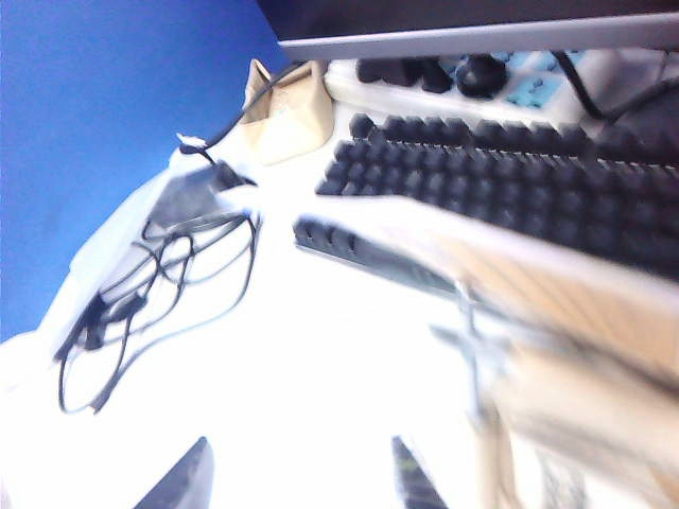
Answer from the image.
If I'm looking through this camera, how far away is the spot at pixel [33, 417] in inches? ~18.3 inches
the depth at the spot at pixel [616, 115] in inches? ~13.4 inches
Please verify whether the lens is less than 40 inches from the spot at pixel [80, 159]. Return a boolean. True
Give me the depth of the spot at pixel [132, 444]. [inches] ~15.4 inches
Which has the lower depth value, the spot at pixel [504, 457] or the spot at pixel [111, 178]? The spot at pixel [504, 457]
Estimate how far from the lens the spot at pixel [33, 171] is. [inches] ~18.5 inches
